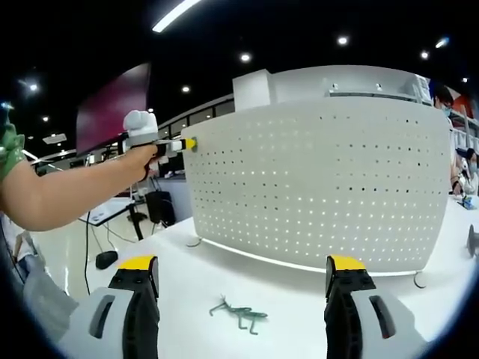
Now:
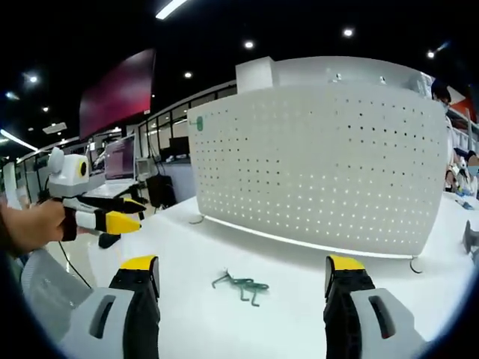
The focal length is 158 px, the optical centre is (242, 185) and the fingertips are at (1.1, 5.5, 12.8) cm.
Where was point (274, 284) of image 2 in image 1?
[273, 312]
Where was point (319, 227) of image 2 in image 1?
[320, 251]
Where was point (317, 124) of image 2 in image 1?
[315, 144]
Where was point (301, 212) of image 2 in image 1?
[301, 237]
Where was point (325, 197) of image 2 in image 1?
[326, 221]
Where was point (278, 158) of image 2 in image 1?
[275, 182]
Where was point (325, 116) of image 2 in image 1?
[323, 134]
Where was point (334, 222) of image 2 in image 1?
[335, 246]
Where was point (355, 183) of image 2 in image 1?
[356, 205]
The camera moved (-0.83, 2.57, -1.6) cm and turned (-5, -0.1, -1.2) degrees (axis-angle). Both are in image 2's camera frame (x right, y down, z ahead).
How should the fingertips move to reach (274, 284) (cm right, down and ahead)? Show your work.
Match in image 1: (273, 312)
Lens distortion: too large to triangulate
Depth ~ 25.2 cm
Right of the camera ~ 6.1 cm
Down from the camera ~ 18.7 cm
From the fingertips = (right, down, depth) - fingertips = (6.1, 18.7, 25.2) - (1.1, 5.5, 12.8) = (5.0, 13.2, 12.4) cm
Between the fingers? no
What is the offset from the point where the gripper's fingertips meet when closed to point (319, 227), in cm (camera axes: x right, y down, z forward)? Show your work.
Match in image 1: (320, 251)
Lens distortion: too large to triangulate
Depth ~ 31.9 cm
Right of the camera ~ 17.6 cm
Down from the camera ~ 9.7 cm
From the fingertips = (right, down, depth) - fingertips = (17.6, 9.7, 31.9) - (1.1, 5.5, 12.8) = (16.5, 4.2, 19.1) cm
Between the fingers? no
